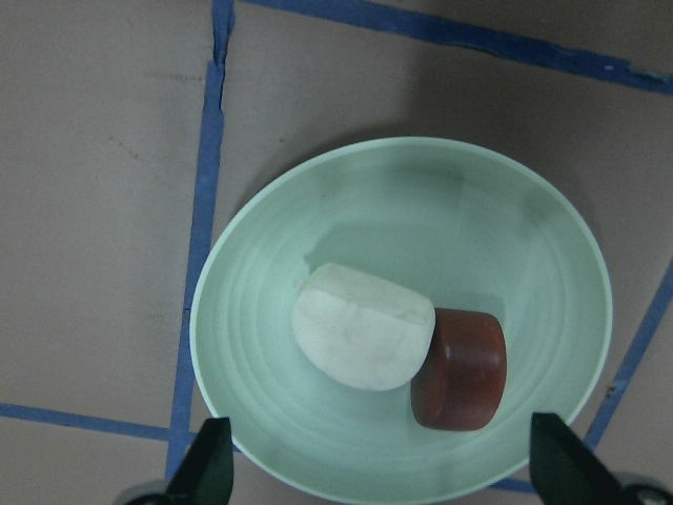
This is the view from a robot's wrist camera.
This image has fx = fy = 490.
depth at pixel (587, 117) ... 22.0 centimetres
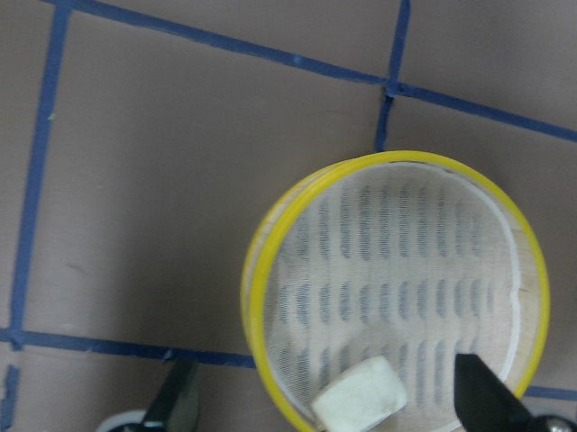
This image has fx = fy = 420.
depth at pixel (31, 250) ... 29.4 centimetres
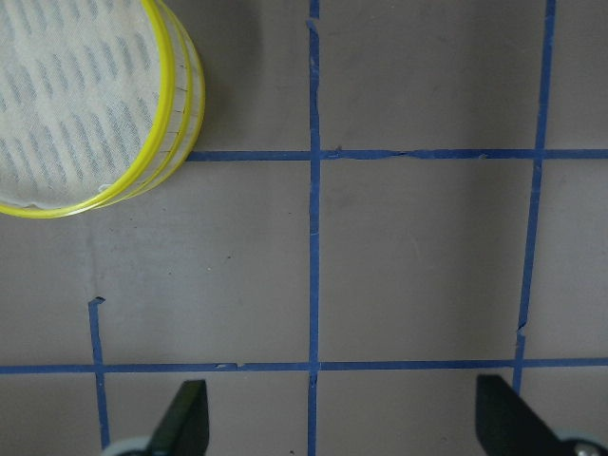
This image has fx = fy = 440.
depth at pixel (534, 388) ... 51.4 centimetres
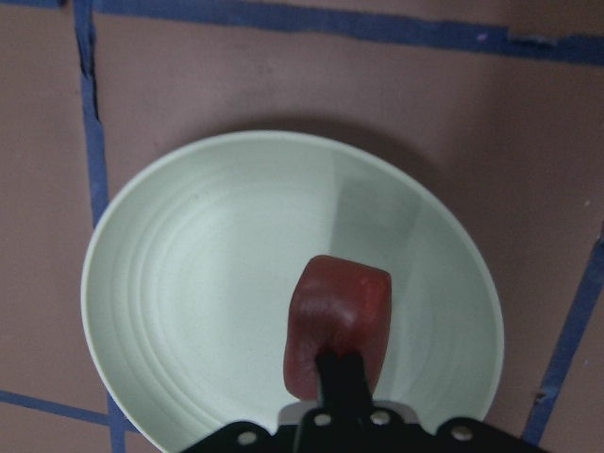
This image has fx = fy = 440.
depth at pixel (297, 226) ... 20.6 centimetres
